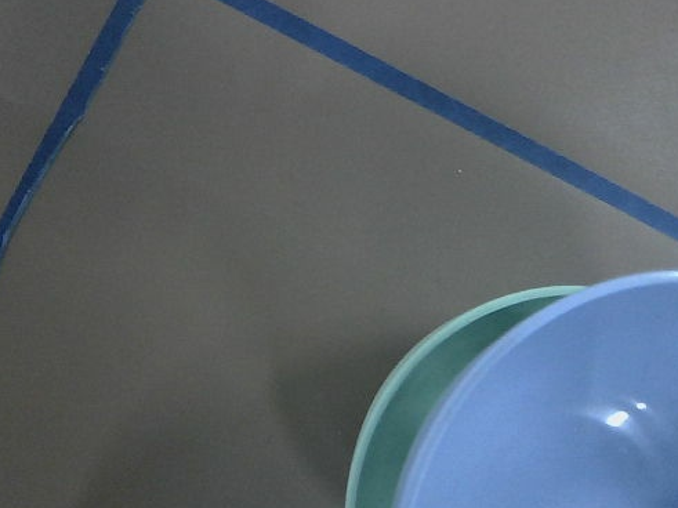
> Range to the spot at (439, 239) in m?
In camera coordinates, the spot at (439, 239) has a depth of 0.275 metres.
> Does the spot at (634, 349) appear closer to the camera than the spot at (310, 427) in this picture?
yep
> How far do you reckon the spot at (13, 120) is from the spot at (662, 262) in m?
From the spot at (13, 120) to the spot at (662, 262) it is 0.283 metres.
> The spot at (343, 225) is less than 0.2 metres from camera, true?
nope
